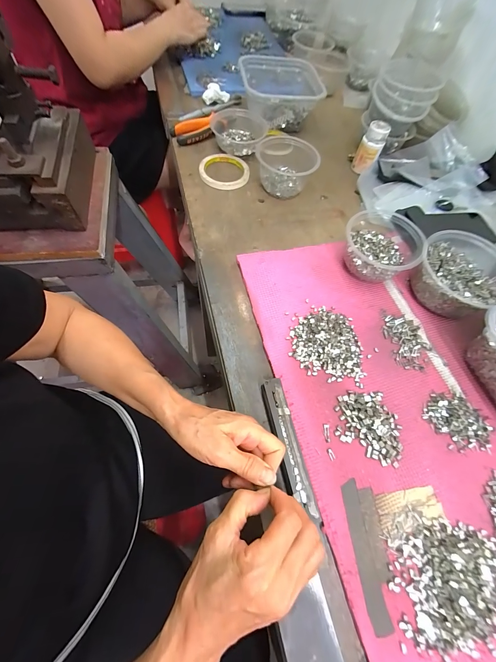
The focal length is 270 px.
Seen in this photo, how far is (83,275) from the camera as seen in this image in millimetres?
513

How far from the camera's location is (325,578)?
267 millimetres

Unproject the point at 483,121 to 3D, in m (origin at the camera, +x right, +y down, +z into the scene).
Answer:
(0.476, -0.424, 0.539)

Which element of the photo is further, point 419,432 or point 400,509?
point 419,432

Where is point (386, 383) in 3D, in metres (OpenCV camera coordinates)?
(0.185, 0.069, 0.354)

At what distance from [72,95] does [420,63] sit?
0.76 m

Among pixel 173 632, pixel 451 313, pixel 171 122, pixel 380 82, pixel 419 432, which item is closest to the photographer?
pixel 173 632

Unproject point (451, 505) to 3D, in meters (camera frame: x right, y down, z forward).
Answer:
(0.228, 0.195, 0.297)

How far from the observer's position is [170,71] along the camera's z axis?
660 millimetres

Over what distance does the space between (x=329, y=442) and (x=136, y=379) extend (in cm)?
23.2

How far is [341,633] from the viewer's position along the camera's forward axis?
0.25m

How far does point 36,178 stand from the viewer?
0.40 meters

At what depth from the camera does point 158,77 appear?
656 millimetres

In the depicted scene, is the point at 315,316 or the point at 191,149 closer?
the point at 315,316

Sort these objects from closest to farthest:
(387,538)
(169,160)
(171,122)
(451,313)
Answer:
1. (387,538)
2. (451,313)
3. (171,122)
4. (169,160)

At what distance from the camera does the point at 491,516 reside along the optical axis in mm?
294

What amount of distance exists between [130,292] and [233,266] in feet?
0.93

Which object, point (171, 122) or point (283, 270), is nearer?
point (283, 270)

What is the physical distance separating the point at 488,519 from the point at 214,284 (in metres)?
0.44

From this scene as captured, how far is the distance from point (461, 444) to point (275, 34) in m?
1.15

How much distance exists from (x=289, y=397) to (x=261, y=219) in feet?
1.05

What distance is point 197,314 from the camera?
1163 millimetres

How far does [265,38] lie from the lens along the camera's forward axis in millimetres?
768
